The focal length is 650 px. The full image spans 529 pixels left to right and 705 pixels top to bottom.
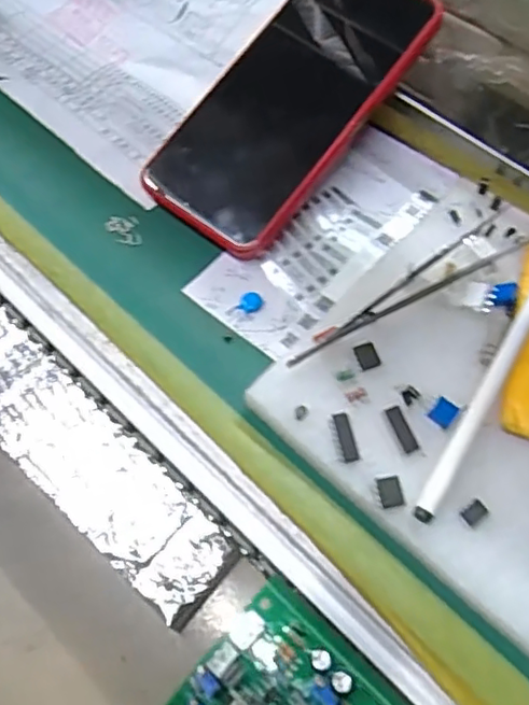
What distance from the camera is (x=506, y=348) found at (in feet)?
0.851

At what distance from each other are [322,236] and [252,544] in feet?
0.460

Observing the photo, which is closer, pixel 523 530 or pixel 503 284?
pixel 523 530

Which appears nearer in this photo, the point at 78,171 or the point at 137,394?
the point at 137,394

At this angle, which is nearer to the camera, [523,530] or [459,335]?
[523,530]

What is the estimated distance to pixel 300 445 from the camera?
252 mm

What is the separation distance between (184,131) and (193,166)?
0.021 m

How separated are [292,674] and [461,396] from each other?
120mm

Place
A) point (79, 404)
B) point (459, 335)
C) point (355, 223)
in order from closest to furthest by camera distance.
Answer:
point (459, 335) → point (355, 223) → point (79, 404)

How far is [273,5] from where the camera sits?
326 mm

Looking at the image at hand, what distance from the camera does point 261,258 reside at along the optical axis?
303 millimetres

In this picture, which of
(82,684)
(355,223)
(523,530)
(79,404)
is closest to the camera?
(523,530)

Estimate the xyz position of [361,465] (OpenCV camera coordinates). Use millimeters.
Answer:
(37, 42, 248)

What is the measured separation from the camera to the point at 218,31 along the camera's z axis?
1.127ft

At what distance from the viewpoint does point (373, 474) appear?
0.248 m

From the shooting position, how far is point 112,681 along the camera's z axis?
0.343 metres

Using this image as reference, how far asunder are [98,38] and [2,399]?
0.222 metres

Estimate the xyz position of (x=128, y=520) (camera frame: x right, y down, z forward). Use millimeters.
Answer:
(-72, 89, 365)

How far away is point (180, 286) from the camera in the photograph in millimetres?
301

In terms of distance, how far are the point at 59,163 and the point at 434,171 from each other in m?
0.196

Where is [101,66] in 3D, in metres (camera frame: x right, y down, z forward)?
(-0.092, -0.163, 0.359)

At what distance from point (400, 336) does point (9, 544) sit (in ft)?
0.804

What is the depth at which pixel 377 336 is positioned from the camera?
26.8cm
